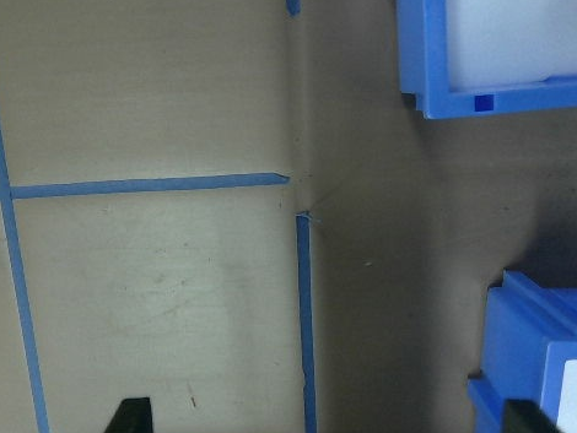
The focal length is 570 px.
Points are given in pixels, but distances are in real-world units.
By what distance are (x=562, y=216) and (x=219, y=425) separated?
335 millimetres

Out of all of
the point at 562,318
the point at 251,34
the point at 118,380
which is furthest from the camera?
the point at 118,380

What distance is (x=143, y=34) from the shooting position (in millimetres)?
428

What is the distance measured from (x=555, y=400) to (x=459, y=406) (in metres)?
0.15

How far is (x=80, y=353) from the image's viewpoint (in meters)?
0.48

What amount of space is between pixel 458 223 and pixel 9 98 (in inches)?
14.45

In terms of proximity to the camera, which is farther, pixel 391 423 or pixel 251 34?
pixel 391 423

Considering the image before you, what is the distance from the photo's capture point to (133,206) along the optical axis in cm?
45.6

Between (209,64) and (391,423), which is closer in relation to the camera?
(209,64)

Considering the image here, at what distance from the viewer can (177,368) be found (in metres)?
0.49

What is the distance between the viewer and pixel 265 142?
44.5cm

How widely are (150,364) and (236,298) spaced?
0.10m

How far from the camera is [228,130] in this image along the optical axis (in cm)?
44.3

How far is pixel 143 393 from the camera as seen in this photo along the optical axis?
491 millimetres

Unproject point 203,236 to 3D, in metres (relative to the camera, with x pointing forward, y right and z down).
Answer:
(0.461, -0.070, 0.016)

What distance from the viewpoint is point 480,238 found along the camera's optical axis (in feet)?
1.51

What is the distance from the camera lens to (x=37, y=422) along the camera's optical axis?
1.635ft

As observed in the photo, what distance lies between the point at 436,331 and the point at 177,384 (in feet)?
0.74

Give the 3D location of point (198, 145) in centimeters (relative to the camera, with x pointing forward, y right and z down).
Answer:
(44.5, -7.1, -5.6)

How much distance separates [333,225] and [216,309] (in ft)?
0.40

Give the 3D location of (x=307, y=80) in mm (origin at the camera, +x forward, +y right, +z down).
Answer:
(434, 14, -103)

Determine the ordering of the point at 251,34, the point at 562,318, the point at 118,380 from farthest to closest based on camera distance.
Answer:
the point at 118,380, the point at 251,34, the point at 562,318
